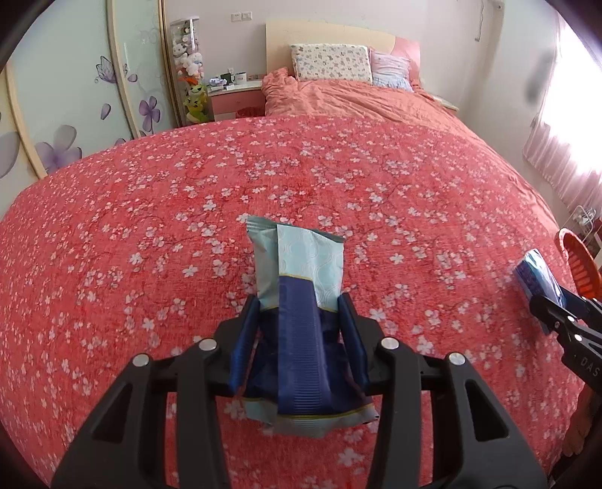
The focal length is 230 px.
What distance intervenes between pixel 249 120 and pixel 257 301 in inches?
12.09

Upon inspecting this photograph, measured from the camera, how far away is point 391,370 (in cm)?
6.4

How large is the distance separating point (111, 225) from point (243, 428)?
0.694 ft

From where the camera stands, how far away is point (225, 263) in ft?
0.503

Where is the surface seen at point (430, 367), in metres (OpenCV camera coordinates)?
(0.049, 0.045, 0.067)

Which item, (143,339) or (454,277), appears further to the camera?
(454,277)

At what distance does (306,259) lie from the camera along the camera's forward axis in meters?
0.116

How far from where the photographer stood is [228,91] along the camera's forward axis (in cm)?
138.7

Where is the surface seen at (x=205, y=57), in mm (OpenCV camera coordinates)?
(-787, -1589, 1342)

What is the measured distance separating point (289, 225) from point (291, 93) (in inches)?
53.62

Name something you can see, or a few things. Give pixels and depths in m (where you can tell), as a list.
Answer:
- bed (150,225): 0.173 m
- headboard (320,32)

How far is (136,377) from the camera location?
0.052 metres

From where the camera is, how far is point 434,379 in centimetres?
6.1

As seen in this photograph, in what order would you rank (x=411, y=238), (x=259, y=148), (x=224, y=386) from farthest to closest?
(x=259, y=148) > (x=411, y=238) > (x=224, y=386)

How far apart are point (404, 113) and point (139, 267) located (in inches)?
59.96

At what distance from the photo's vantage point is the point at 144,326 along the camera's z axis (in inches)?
4.70

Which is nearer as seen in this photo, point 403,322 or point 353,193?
point 403,322

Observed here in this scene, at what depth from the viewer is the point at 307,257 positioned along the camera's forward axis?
0.383 ft
